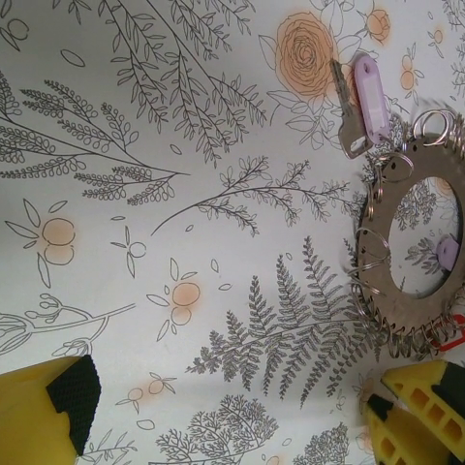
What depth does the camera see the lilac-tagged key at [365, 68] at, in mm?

209

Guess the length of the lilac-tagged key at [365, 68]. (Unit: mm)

45

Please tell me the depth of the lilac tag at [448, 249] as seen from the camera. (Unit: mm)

287

